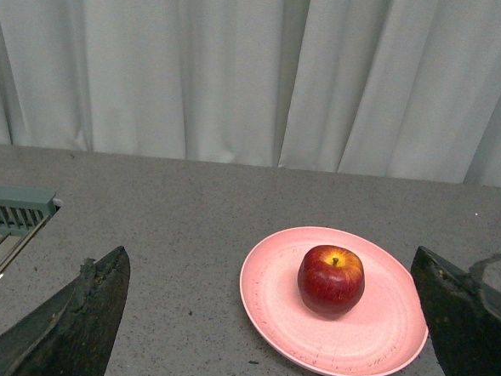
Compared with the left side of the image, does the right side show less or more of the apple?
a. less
b. more
b. more

If a marble started at the plate seen at (378, 337) and rolled straight toward the right edge of the photo, would it cross the photo's centre line?
a. yes
b. no
b. no

Seen through the back of a slide of this image, which side holds the apple, right or left?
a. right
b. left
b. left

Hit the plate seen at (378, 337) from its left side, as seen in the image: would it move toward the picture's middle?
a. yes
b. no
b. no

